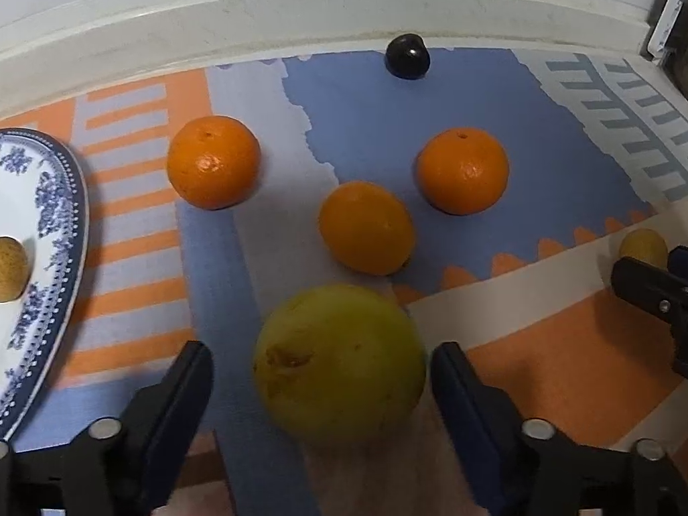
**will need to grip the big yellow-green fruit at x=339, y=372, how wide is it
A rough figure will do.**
Around 43 mm

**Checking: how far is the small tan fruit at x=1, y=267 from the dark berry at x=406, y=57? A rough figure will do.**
Around 244 mm

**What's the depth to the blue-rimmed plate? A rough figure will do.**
Around 172 mm

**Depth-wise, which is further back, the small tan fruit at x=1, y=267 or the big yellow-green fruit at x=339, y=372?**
The small tan fruit

